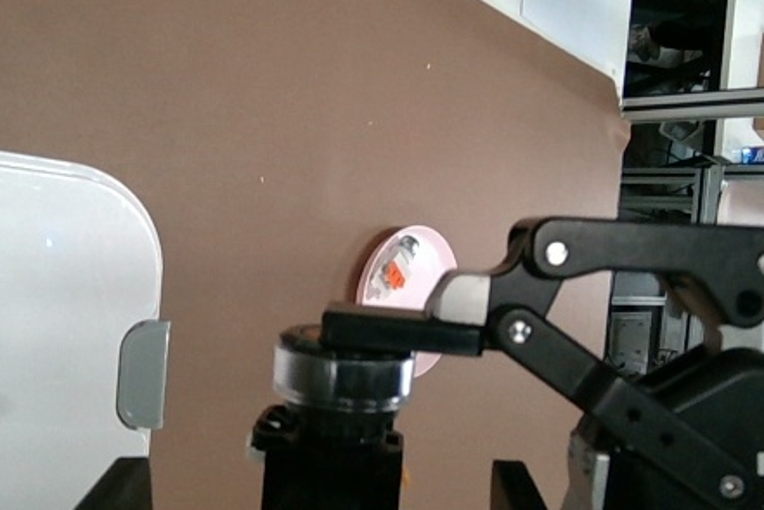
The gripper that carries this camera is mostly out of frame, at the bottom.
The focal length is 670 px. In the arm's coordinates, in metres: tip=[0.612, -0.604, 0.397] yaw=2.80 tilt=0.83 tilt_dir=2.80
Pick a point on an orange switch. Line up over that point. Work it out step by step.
Orange switch: at (326, 496)
Going straight down, the gripper lands at: (320, 504)
Error right in the picture: about -0.007 m
Error up in the picture: about 0.007 m
Picture right, in the arm's axes = (cos(yaw), sin(yaw)) = (cos(2.80), sin(2.80)) = (-0.942, 0.335)
Picture up, in the arm's axes = (-sin(yaw), cos(yaw)) = (-0.335, -0.942)
Move = error right * picture right + error up * picture up = -0.007 * (-0.942, 0.335) + 0.007 * (-0.335, -0.942) = (0.004, -0.009) m
Target = tip + move = (0.612, -0.604) + (0.004, -0.009) = (0.616, -0.613) m
Length of the move = sqrt(0.004^2 + (-0.009)^2) = 0.010 m
Already lined up (within 0.02 m)? 0.010 < 0.02, so yes
